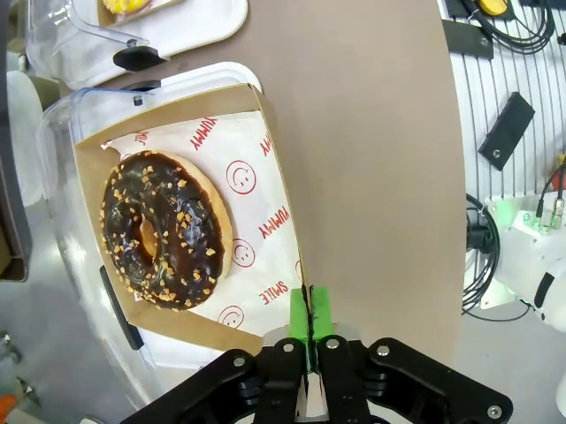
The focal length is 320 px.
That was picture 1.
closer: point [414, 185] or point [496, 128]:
point [414, 185]
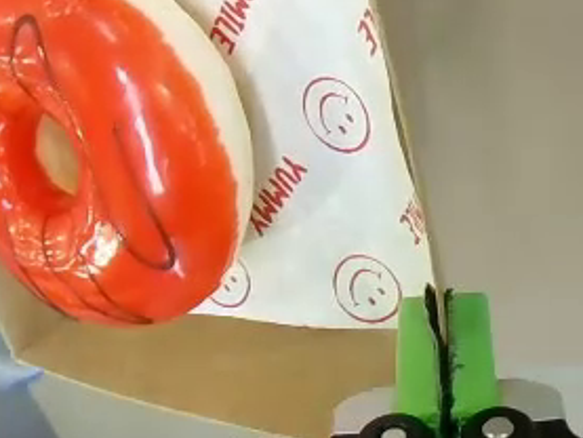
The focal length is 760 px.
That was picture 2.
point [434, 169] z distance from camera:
40.6 centimeters
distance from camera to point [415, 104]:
38.8 centimeters
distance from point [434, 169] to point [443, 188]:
1.3 centimeters
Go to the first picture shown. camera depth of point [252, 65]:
37.1 centimeters
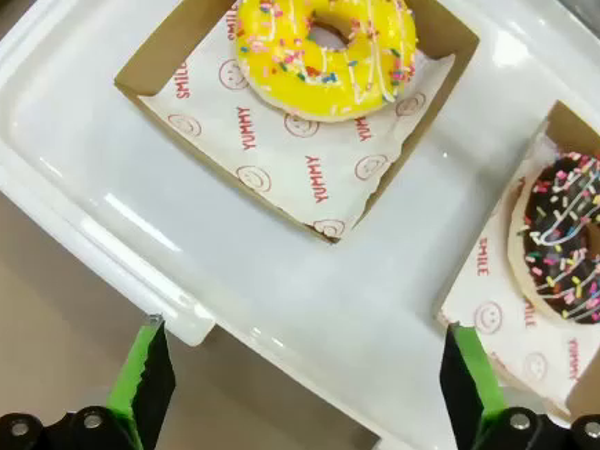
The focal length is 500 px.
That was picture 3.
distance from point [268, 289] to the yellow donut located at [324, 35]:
13.3 centimeters
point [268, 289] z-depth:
23.7 centimeters
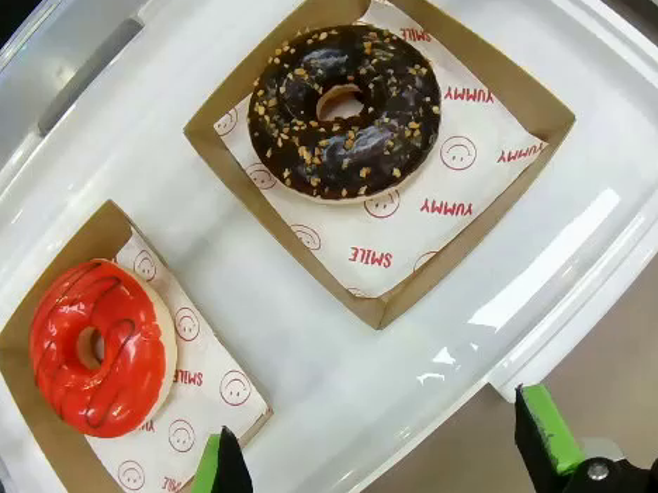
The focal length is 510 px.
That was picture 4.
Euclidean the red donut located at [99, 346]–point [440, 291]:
18.0 centimeters
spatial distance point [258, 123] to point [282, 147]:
1.9 centimeters
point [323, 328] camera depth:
23.6 centimeters
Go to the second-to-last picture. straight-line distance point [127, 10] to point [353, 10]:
11.9 centimeters
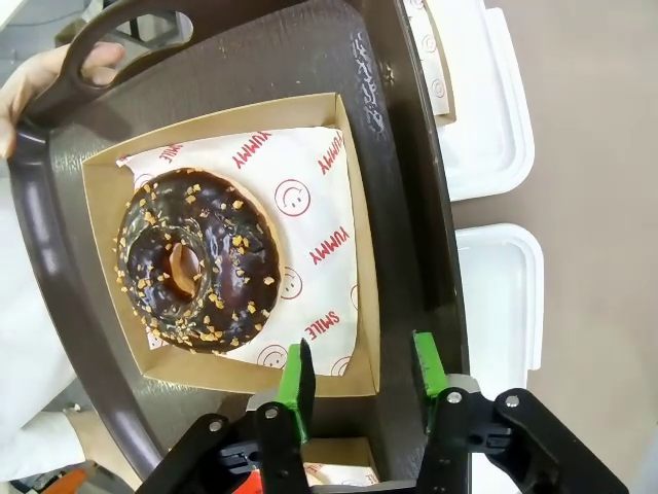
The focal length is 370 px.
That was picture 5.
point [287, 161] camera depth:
16.9 centimeters
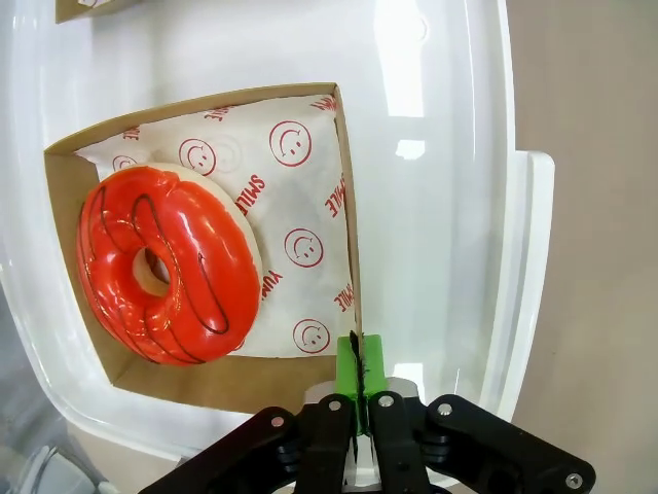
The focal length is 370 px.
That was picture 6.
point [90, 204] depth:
15.3 centimeters
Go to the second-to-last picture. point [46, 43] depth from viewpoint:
113.5 centimeters
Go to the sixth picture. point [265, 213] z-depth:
16.5 centimeters
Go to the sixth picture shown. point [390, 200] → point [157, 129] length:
10.9 centimeters
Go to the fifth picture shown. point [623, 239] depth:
35.1 centimeters
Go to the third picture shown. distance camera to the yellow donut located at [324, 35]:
24.8 centimeters
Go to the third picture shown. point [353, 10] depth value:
23.3 centimeters
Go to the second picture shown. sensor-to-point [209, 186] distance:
16.1 centimeters
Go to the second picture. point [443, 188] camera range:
41.3 centimeters
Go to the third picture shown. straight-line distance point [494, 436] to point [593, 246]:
18.8 centimeters
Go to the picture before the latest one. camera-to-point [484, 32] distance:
30.8 centimeters
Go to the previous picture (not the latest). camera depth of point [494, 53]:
31.6 centimeters
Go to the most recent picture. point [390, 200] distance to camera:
15.3 centimeters
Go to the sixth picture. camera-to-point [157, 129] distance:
15.2 centimeters
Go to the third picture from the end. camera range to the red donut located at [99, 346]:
25.3 centimeters
